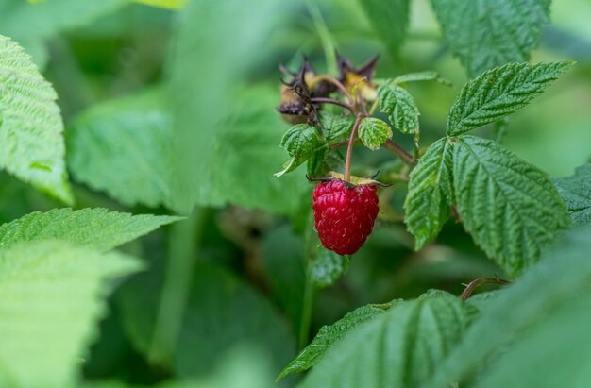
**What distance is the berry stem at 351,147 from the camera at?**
28.6 centimeters

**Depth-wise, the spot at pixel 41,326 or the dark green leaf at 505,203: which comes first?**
The spot at pixel 41,326

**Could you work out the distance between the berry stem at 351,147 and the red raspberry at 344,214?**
1.9 centimeters

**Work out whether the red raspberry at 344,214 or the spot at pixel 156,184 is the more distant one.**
The spot at pixel 156,184

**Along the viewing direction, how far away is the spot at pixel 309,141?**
28.2 centimeters

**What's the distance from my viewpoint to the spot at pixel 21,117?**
28.6 centimeters

